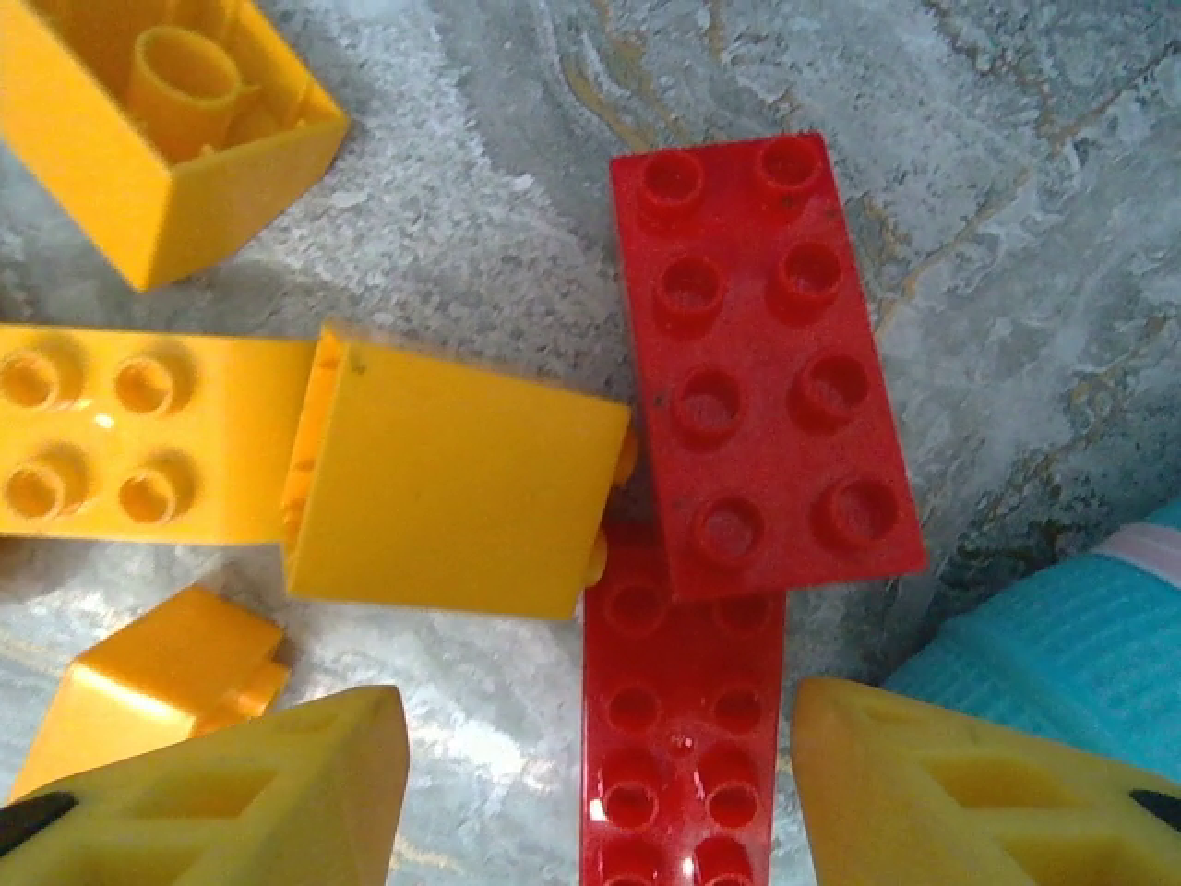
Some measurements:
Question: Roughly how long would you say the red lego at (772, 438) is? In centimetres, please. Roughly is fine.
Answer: 6

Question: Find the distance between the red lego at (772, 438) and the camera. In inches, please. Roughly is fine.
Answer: 4

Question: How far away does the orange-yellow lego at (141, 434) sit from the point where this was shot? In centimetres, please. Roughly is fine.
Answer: 11

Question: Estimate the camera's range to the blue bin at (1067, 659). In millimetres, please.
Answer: 100

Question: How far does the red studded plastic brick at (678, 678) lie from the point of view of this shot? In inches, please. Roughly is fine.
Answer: 4

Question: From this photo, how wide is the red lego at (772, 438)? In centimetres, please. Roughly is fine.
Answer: 3

